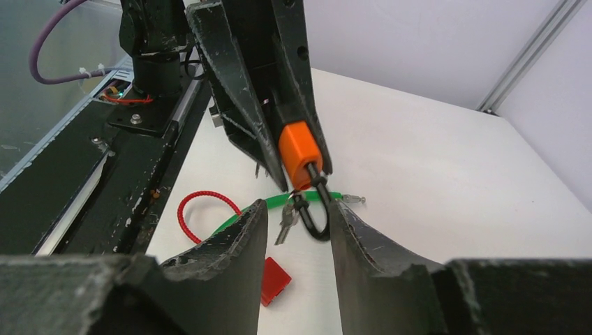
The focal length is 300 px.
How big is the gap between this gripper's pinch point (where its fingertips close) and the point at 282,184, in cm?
4.7

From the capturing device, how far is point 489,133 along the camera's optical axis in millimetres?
673

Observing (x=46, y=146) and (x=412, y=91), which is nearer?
(x=46, y=146)

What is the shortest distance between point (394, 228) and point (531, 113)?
573mm

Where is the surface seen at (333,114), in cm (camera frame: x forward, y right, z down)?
(55.6, 6.4, -9.9)

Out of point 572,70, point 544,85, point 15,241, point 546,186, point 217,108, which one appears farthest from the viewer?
point 544,85

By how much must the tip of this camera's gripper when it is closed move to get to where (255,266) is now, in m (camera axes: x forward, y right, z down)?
(-0.041, -0.015, 0.018)

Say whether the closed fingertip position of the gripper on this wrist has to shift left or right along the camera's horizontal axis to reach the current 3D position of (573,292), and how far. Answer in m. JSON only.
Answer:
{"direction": "right", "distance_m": 0.030}

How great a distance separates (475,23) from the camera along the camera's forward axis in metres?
0.69

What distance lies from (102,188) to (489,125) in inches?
30.63

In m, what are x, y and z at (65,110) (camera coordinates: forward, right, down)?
(0.384, -0.302, -0.074)

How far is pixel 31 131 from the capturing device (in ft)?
1.13

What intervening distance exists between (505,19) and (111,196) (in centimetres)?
85.3

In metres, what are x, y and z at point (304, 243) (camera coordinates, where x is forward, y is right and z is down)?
(0.337, 0.006, 0.084)

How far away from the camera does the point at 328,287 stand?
30.6cm

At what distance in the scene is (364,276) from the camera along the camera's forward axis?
0.06 m

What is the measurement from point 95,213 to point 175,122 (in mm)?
170

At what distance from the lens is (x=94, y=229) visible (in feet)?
0.93

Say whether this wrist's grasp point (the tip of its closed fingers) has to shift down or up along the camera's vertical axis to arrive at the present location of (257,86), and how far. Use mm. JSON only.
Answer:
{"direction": "up", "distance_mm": 74}

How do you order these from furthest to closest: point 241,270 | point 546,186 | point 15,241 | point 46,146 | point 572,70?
point 572,70, point 546,186, point 46,146, point 15,241, point 241,270

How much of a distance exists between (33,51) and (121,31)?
0.10 meters

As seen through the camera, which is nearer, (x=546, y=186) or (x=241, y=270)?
(x=241, y=270)

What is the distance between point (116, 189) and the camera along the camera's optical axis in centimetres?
32.1

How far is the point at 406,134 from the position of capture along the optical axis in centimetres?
57.4

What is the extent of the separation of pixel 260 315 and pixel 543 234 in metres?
0.46

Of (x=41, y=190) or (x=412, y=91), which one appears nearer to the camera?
(x=41, y=190)

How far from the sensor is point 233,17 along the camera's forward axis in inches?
7.42
